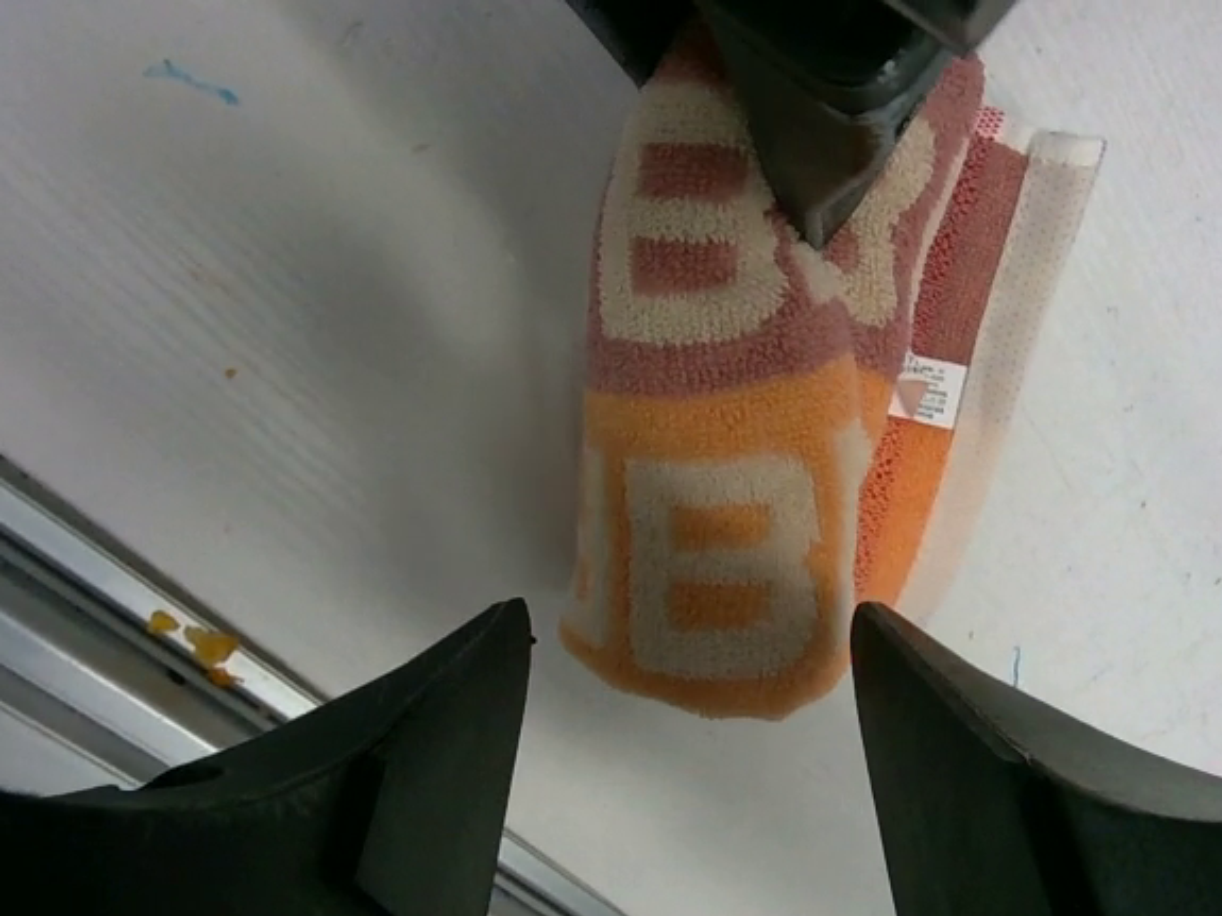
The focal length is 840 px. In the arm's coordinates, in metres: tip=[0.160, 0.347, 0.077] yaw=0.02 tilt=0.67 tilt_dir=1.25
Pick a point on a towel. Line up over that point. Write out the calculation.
Towel: at (800, 409)
Going straight down, the gripper lands at: (687, 620)
Offset right in the picture ≈ 0.019 m
Offset up in the picture ≈ 0.038 m
Picture right, in the arm's axes = (cos(yaw), sin(yaw)) = (cos(0.02), sin(0.02)) = (1.000, 0.020)
Picture up, in the arm's axes = (-sin(yaw), cos(yaw)) = (-0.020, 1.000)
Move = offset right * picture right + offset up * picture up = 0.019 * (1.000, 0.020) + 0.038 * (-0.020, 1.000) = (0.018, 0.038) m
Goal = tip + move = (0.160, 0.347) + (0.018, 0.038) = (0.178, 0.385) m
Distance to move = sqrt(0.018^2 + 0.038^2) = 0.042 m
Lined up before the move (within 0.02 m)? 0.042 >= 0.02, so no
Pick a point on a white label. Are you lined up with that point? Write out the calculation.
White label: at (942, 377)
Going straight down, the gripper lands at: (687, 620)
Offset right in the picture ≈ 0.072 m
Offset up in the picture ≈ 0.039 m
Picture right, in the arm's axes = (cos(yaw), sin(yaw)) = (cos(0.02), sin(0.02)) = (1.000, 0.020)
Picture up, in the arm's axes = (-sin(yaw), cos(yaw)) = (-0.020, 1.000)
Move = offset right * picture right + offset up * picture up = 0.072 * (1.000, 0.020) + 0.039 * (-0.020, 1.000) = (0.071, 0.040) m
Goal = tip + move = (0.160, 0.347) + (0.071, 0.040) = (0.231, 0.387) m
Distance to move = sqrt(0.071^2 + 0.040^2) = 0.081 m
Lined up (within 0.02 m)? 0.081 >= 0.02, so no
